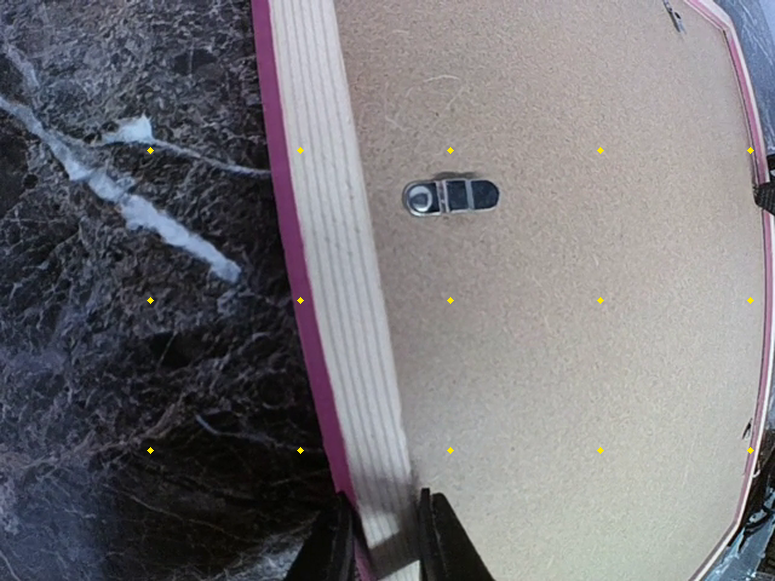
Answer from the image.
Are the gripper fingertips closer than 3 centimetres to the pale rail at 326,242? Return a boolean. False
